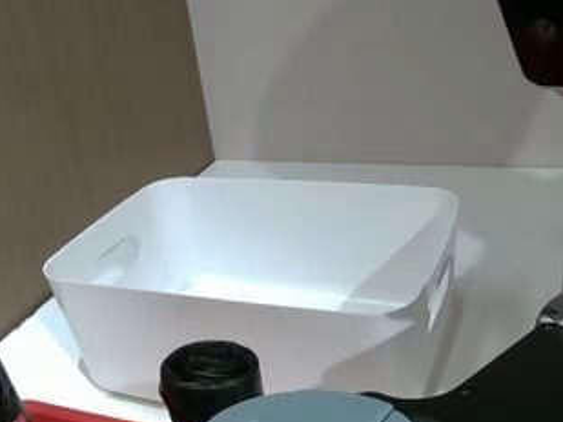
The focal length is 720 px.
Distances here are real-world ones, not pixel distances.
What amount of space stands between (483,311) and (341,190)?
168mm

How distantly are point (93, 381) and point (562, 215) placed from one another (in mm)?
521

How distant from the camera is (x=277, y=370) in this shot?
50.5 cm

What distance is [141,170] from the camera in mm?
891

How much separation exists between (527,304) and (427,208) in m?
0.132

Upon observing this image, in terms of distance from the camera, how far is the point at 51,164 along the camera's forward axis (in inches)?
29.34

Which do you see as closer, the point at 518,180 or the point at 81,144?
the point at 81,144

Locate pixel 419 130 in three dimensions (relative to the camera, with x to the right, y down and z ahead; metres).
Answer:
(0.178, -0.104, 0.929)

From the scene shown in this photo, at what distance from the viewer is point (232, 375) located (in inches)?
13.05

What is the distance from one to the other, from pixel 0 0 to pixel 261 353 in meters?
0.421

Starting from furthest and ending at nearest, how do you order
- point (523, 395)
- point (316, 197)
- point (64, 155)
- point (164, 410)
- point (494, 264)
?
point (64, 155), point (494, 264), point (316, 197), point (164, 410), point (523, 395)

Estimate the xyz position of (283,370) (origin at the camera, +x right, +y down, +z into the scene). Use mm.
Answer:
(1, 112, 503)

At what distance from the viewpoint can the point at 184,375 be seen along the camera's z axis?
1.096 ft

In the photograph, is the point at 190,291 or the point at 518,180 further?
the point at 518,180

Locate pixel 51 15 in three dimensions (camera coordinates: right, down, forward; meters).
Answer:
(-0.235, -0.200, 0.734)

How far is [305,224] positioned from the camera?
67.2 centimetres

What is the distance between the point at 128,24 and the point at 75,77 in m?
0.118

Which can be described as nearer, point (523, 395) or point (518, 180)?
point (523, 395)

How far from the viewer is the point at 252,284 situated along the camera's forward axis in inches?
28.00

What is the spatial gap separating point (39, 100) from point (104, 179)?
13.4cm

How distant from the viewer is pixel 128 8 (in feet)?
2.790

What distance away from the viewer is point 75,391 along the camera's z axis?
0.601 m

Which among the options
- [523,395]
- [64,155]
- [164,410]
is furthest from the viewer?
[64,155]
